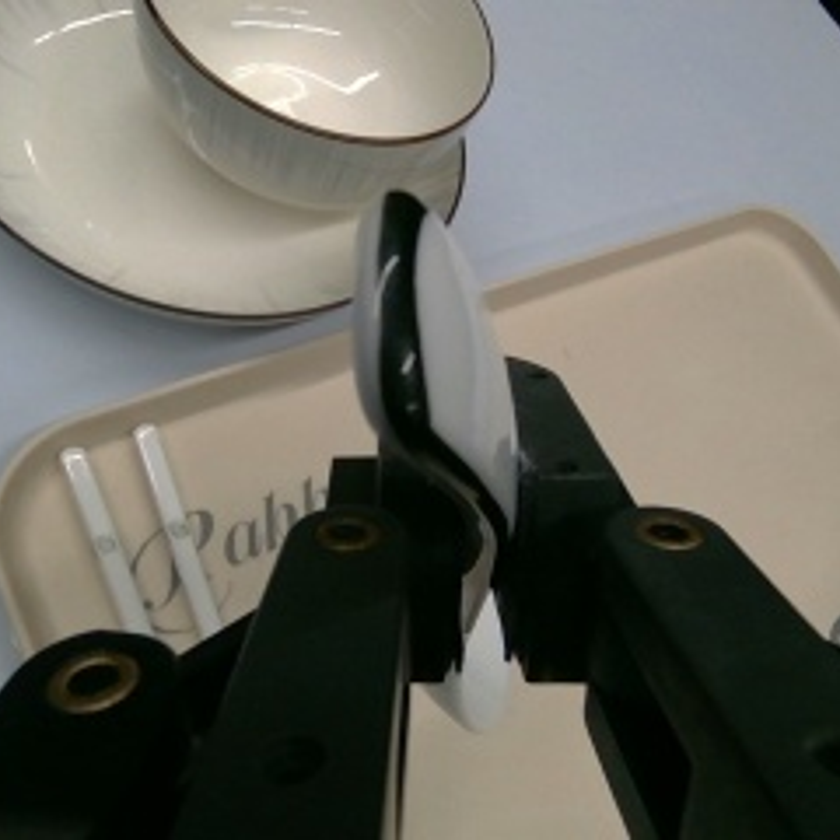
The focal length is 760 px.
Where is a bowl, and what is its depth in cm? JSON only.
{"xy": [323, 92], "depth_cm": 28.0}
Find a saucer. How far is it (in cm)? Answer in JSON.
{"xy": [71, 162], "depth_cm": 25.9}
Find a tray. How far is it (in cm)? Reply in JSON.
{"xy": [771, 425], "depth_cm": 32.8}
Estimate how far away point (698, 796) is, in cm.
5.8
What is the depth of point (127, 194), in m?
0.262
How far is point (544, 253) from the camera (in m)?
0.324
